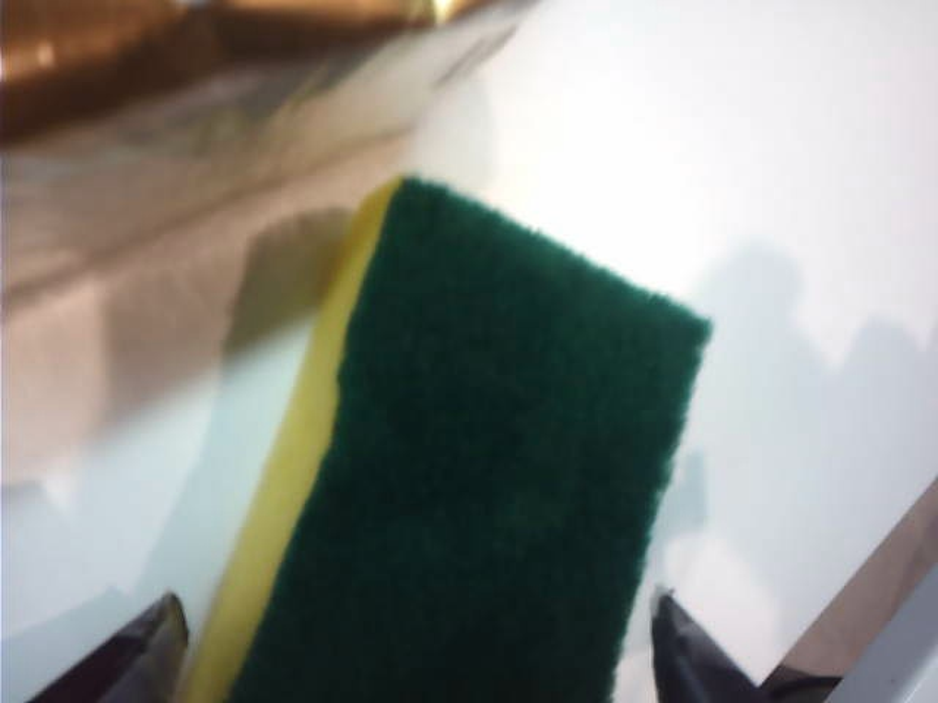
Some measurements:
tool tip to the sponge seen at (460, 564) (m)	0.015
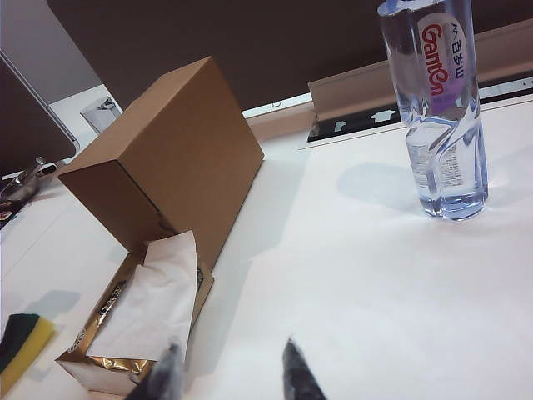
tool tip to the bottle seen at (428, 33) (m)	0.251
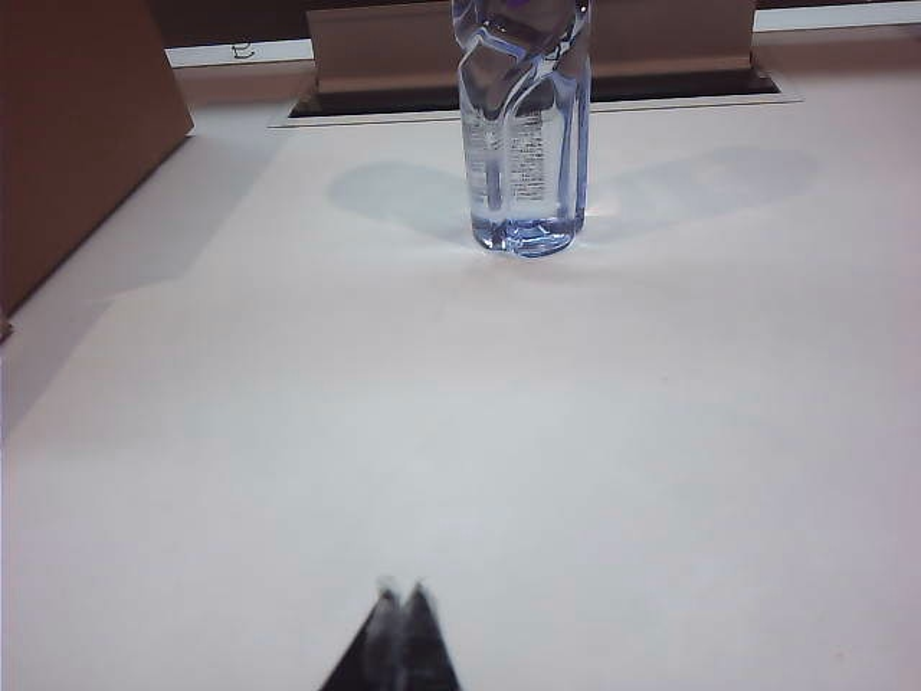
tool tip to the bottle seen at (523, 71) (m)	0.247
